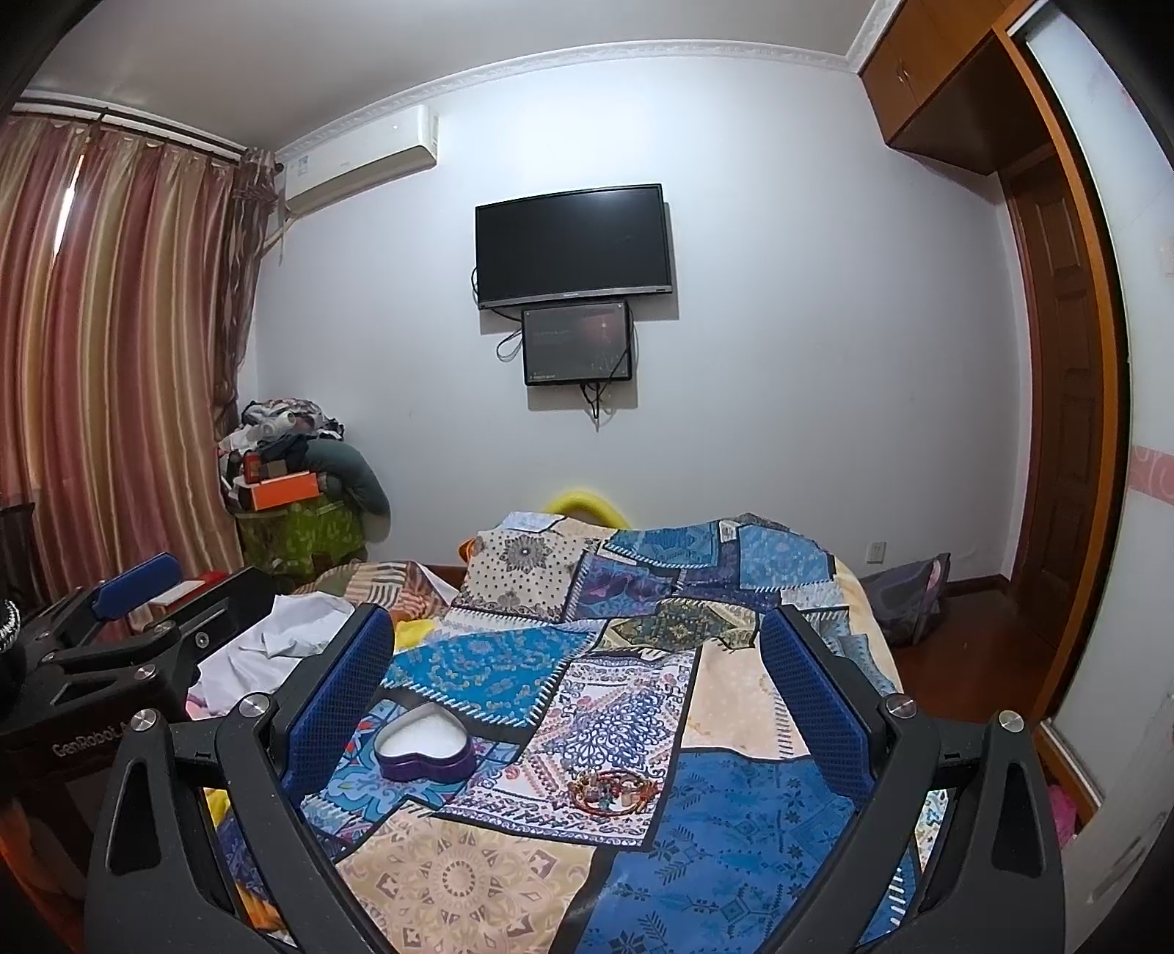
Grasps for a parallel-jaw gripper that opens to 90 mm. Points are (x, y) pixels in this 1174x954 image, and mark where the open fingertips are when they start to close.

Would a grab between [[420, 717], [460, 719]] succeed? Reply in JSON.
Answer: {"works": false, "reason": "slips"}

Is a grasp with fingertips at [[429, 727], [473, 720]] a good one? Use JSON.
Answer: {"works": true}

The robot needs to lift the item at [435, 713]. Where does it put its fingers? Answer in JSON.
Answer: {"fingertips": [[416, 730], [459, 711]]}

